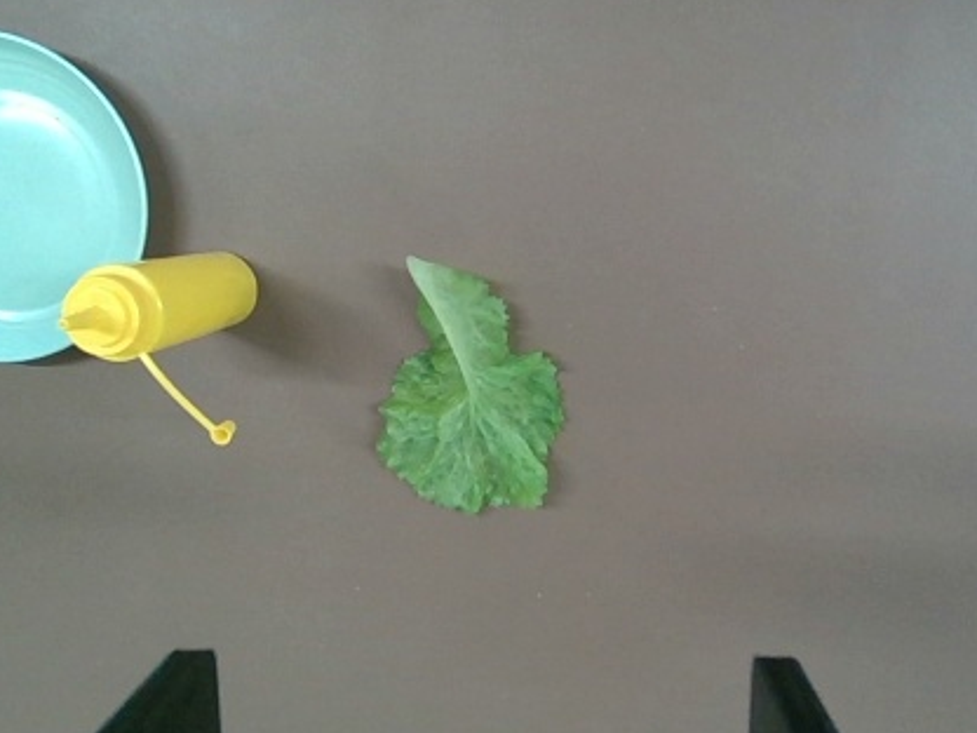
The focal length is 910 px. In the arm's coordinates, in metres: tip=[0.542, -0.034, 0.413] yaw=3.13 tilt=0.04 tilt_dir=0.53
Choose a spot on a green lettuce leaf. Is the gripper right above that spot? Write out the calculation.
Green lettuce leaf: pixel (470, 412)
Where the gripper would land: (552, 352)
Gap right in the picture ≈ -0.051 m
Gap up in the picture ≈ -0.035 m
Picture right, in the arm's axes = (cos(yaw), sin(yaw)) = (cos(3.13), sin(3.13)) = (-1.000, 0.012)
Picture up, in the arm's axes = (-sin(yaw), cos(yaw)) = (-0.012, -1.000)
Move = gap right × picture right + gap up × picture up = -0.051 × (-1.000, 0.012) + (-0.035) × (-0.012, -1.000) = (0.051, 0.034) m
Target = tip + move = (0.542, -0.034) + (0.051, 0.034) = (0.593, 0.000) m
Length of the move = √(0.051² + 0.034²) = 0.061 m
Lined up (within 0.02 m)? 0.061 ≥ 0.02, so no
